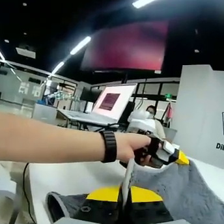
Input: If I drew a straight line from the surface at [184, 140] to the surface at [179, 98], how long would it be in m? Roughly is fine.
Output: 0.9
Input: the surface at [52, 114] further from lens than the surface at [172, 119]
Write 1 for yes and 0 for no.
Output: 1
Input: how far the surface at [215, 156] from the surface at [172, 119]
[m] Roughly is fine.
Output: 1.2
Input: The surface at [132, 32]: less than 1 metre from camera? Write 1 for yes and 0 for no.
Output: 1
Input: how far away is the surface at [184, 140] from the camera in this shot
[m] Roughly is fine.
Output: 2.5
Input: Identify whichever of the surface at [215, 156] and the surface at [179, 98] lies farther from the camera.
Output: surface at [179, 98]
